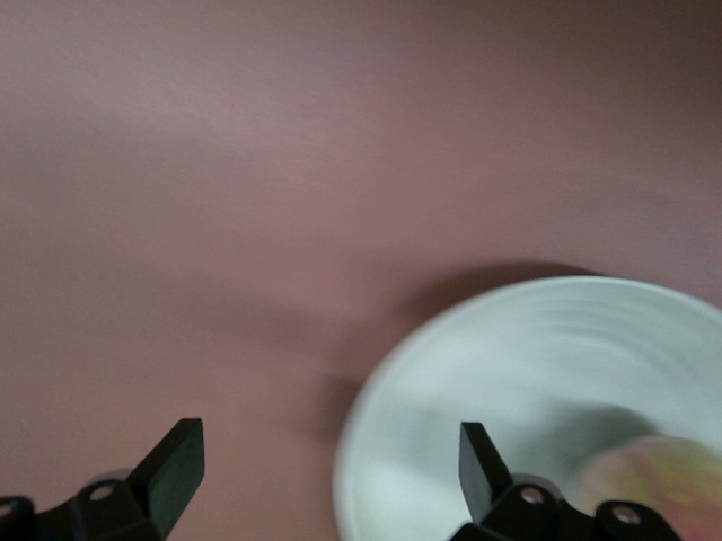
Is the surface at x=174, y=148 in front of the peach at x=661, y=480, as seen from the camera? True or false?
false
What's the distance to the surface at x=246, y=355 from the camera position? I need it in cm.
around 24.6 centimeters
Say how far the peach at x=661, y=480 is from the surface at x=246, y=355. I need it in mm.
around 211 millimeters
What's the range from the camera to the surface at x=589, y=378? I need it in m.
around 0.225 meters
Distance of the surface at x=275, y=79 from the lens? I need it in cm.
around 22.2 centimeters
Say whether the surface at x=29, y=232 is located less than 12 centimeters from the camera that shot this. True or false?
false
